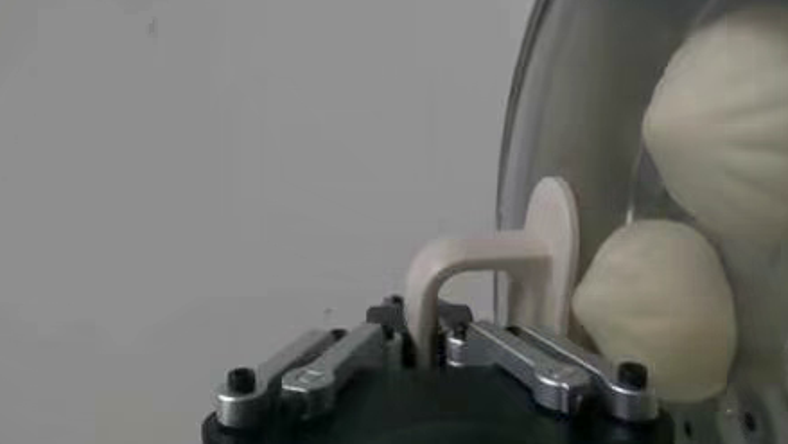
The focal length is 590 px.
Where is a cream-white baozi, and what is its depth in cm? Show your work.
Position in the image: (770, 112)
Endpoints: (769, 8), (769, 241)
Span in pixels = 241 - 8 = 233 px
Physical span ≈ 7.3 cm
Distance = focal length * physical span / span in pixels = 590 * 7.3 / 233 = 18.5 cm
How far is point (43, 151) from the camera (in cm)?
46.4
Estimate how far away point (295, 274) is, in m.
0.48
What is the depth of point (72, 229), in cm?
47.1
